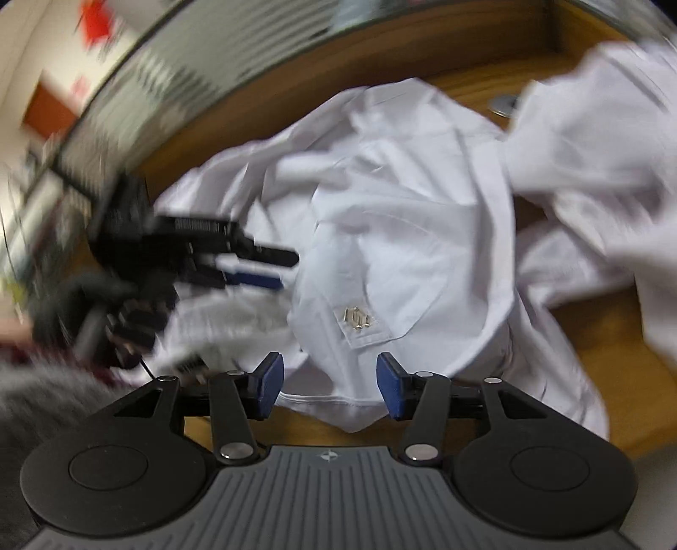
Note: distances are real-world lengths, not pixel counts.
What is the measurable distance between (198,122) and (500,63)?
26.88 inches

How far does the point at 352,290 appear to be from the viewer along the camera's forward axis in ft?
0.959

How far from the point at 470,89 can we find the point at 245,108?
47.2cm

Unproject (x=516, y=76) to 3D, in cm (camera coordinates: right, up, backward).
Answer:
(35.4, 38.8, -41.0)

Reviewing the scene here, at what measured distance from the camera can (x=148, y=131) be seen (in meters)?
0.651

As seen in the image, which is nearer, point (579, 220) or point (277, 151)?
point (579, 220)

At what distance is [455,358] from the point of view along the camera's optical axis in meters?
0.234

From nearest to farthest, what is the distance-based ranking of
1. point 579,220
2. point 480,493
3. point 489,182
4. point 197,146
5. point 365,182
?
point 480,493 < point 579,220 < point 489,182 < point 365,182 < point 197,146

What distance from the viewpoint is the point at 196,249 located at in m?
0.261

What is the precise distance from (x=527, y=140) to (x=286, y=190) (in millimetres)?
377

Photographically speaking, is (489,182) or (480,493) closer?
(480,493)

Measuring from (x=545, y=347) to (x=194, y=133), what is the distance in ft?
2.584

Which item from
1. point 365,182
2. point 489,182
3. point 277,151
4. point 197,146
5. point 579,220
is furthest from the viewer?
point 197,146

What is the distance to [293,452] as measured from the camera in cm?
6.1

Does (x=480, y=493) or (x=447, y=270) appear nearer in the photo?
(x=480, y=493)

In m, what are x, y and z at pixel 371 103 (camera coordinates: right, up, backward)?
(0.079, 0.322, -0.492)

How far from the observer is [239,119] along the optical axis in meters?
0.625

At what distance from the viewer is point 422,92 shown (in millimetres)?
459

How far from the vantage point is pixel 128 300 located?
25.2 cm

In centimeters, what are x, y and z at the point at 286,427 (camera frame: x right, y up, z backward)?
(-5.0, -17.4, -34.7)

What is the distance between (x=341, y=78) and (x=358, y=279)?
47.3cm

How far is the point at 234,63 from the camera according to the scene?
0.514 m

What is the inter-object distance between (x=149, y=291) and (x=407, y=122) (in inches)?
17.38
